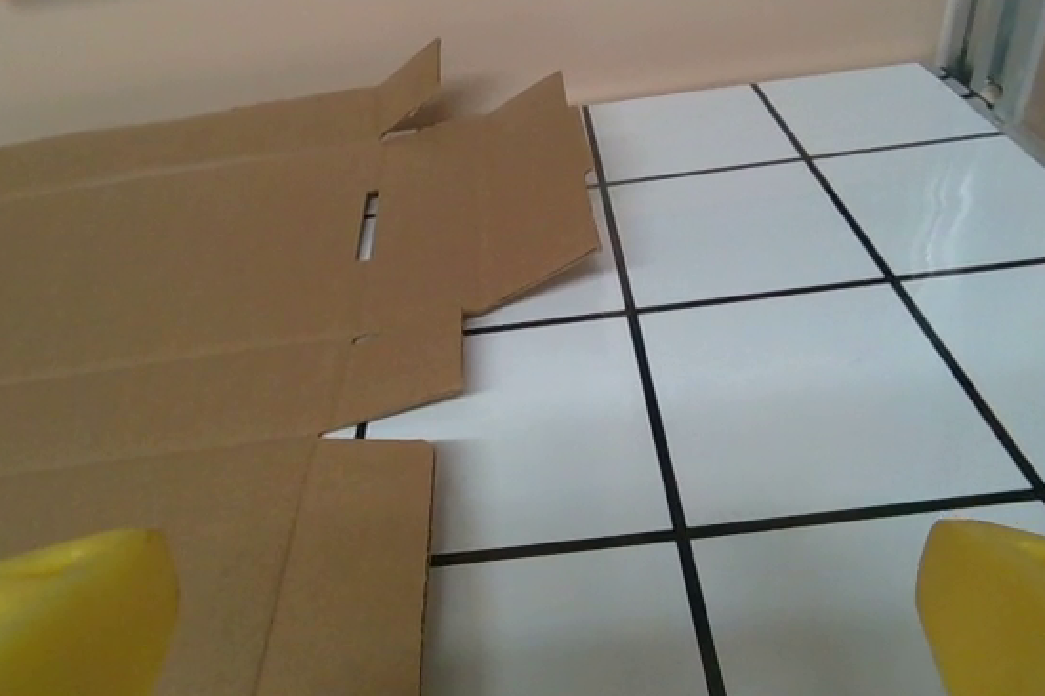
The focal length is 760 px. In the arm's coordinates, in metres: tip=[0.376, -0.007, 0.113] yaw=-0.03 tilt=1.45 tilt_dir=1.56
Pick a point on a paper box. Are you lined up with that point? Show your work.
Paper box: at (166, 300)
Spot straight below the gripper: below the picture
Gap right in the picture ≈ -0.180 m
Gap up in the picture ≈ 0.219 m
Picture right, in the arm's axes = (cos(yaw), sin(yaw)) = (cos(-0.03), sin(-0.03)) = (1.000, -0.030)
Picture up, in the arm's axes = (-sin(yaw), cos(yaw)) = (0.030, 1.000)
Move = gap right × picture right + gap up × picture up = -0.180 × (1.000, -0.030) + 0.219 × (0.030, 1.000) = (-0.173, 0.224) m
Goal = tip + move = (0.376, -0.007) + (-0.173, 0.224) = (0.203, 0.217) m
Distance to move = √((-0.173)² + 0.224²) = 0.283 m
Lined up (within 0.02 m)? 0.283 ≥ 0.02, so no
